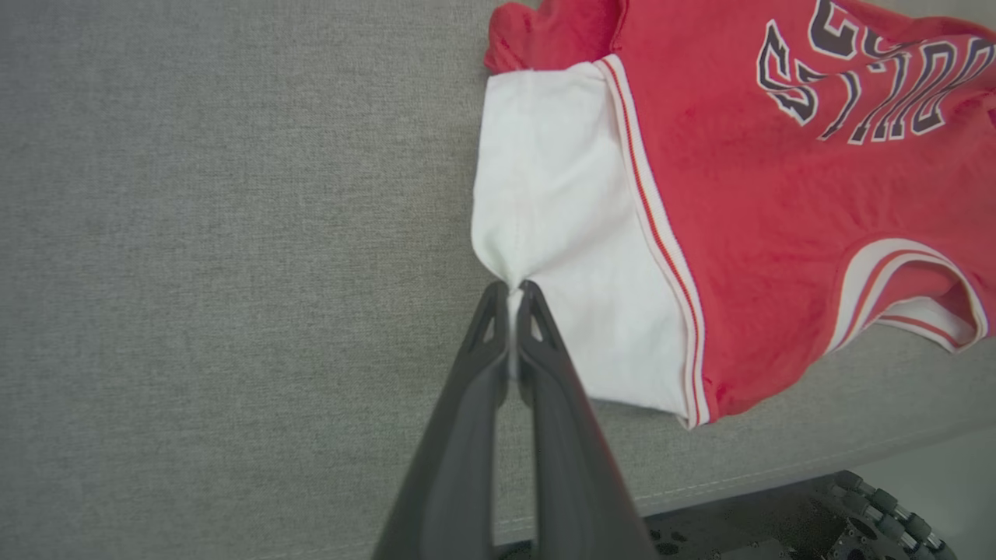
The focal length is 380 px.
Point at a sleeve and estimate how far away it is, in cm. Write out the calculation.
Pixel: (551, 37)
Edge pixels: (489, 38), (615, 31)
Size in pixels = sqrt((615 - 489)**2 + (38 - 31)**2) = 126 px
True size ~ 6.4 cm
Distance from the camera = focal length * true size / size in pixels = 380 * 6.4 / 126 = 19.3 cm
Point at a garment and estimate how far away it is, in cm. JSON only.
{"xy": [804, 113], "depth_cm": 19.5}
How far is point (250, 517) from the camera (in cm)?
15.0
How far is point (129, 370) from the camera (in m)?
0.146
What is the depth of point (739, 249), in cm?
18.6
